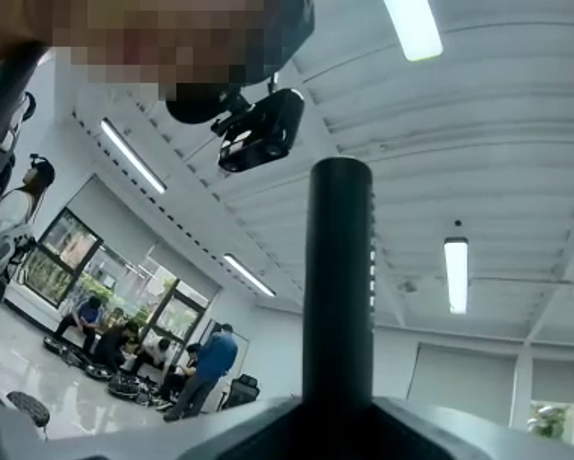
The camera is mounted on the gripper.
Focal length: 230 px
Query: How far into the scene is the surface at (186, 219), counting from the camera? I need it in metres. Return JSON.
Result: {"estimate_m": 4.12}
Query: The surface at (259, 317) or the handle located at (339, 347): which one is nearer the camera? Return JSON.
Result: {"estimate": "handle located at (339, 347)"}
Query: I'd like to know which is nearer the camera: the surface at (479, 192) or the surface at (442, 195). Return JSON.
Result: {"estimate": "surface at (479, 192)"}
